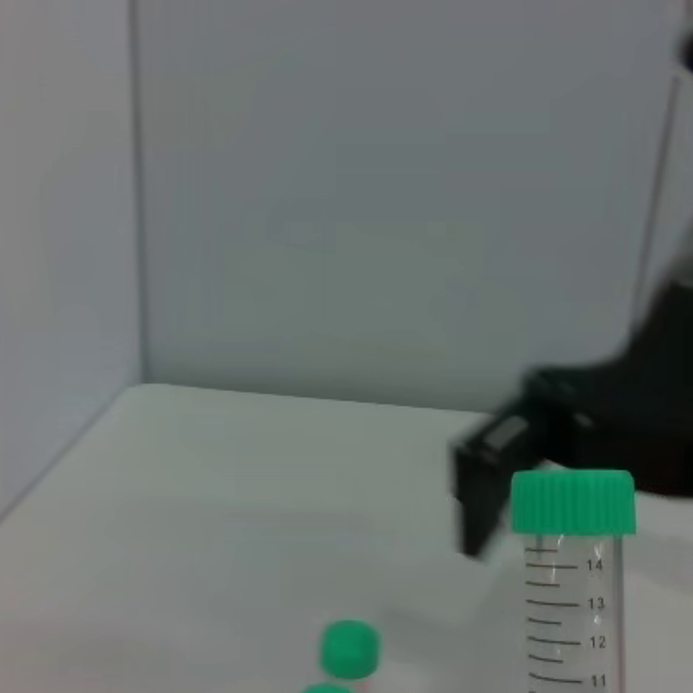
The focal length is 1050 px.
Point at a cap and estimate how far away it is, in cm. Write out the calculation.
Pixel: (348, 643)
Opposite edges: (320, 650), (379, 650)
Size in the image = 379 - 320 = 59 px
Physical size: about 2.0 cm
Distance from the camera = focal length * physical size / size in the image = 1050 * 2.0 / 59 = 35.6 cm
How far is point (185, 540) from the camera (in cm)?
63.4
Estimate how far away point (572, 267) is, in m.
0.767
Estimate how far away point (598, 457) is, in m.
0.370
